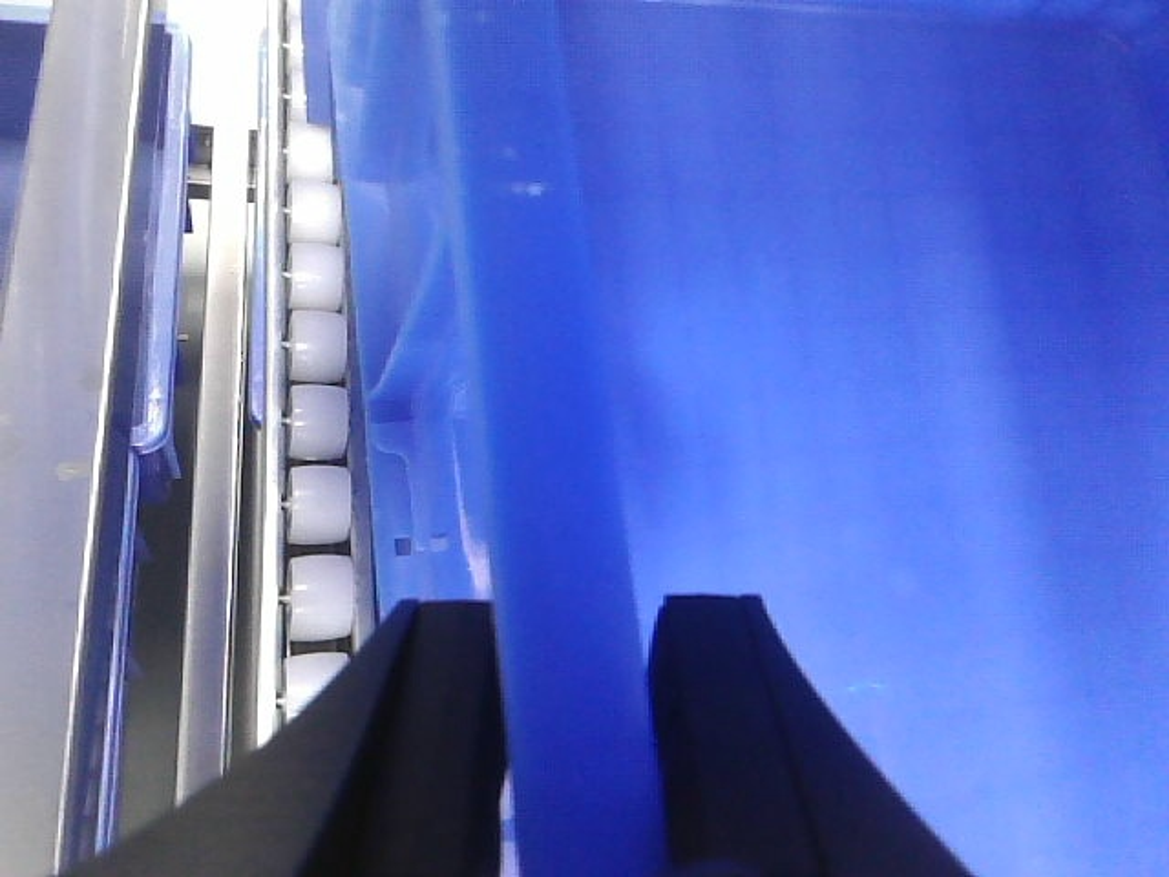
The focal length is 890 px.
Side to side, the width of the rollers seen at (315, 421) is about 2.3 centimetres.
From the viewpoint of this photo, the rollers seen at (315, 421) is 34.6 centimetres away.
